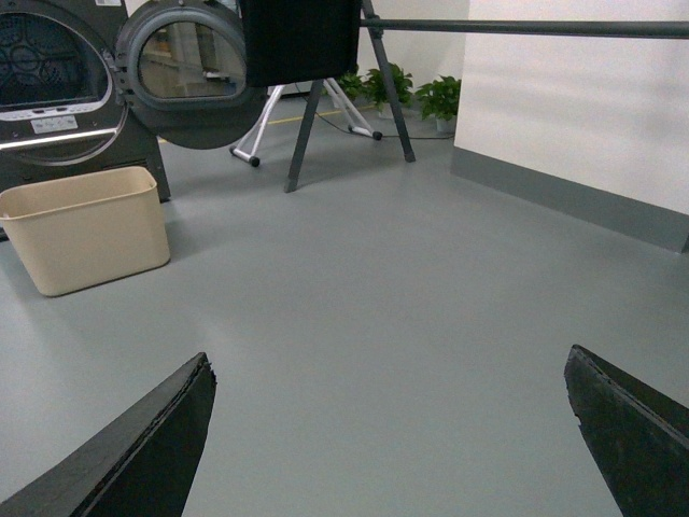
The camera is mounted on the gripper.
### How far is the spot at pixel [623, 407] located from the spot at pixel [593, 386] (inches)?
around 0.3 in

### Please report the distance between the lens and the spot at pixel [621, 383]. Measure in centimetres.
around 8.3 cm

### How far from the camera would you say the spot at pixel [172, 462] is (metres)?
around 0.081 m

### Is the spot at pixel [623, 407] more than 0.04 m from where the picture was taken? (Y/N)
Y

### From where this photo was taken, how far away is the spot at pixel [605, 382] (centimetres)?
around 8.6 cm

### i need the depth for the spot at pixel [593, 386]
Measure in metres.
around 0.089 m

